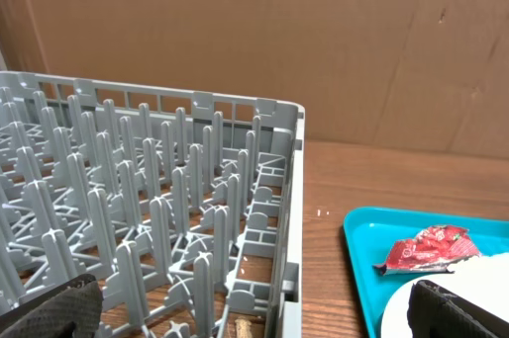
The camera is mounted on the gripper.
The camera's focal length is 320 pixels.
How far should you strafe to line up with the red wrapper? Right by 7.8 inches
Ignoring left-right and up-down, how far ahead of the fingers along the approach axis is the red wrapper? ~8.1 inches
